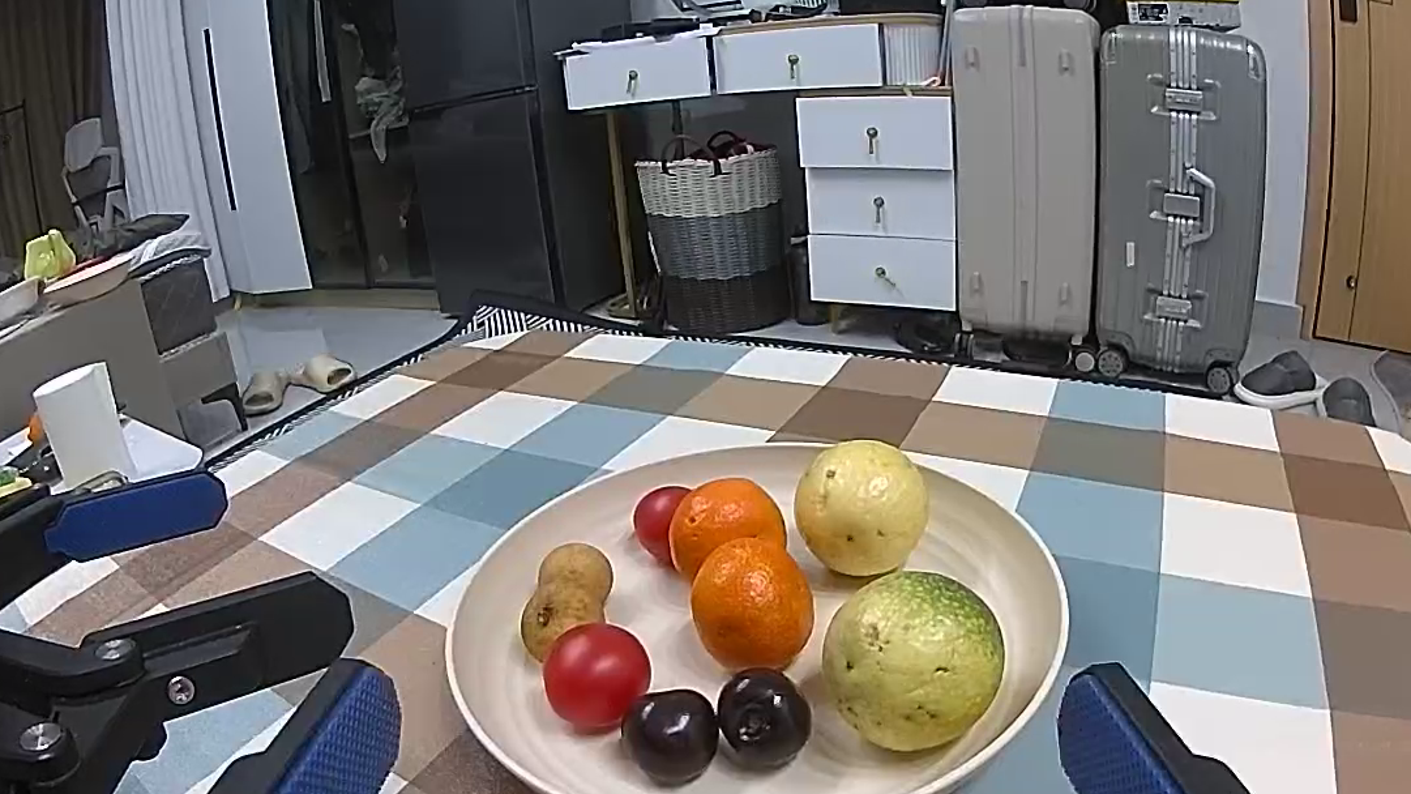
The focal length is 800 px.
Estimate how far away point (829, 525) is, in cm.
28.3
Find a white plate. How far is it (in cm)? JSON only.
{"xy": [839, 789], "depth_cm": 21.4}
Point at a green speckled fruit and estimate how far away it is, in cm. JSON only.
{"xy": [913, 658], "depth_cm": 20.1}
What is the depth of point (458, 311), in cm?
309.9
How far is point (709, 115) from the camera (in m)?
2.599
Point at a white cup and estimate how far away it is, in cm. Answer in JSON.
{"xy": [78, 412], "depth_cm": 61.8}
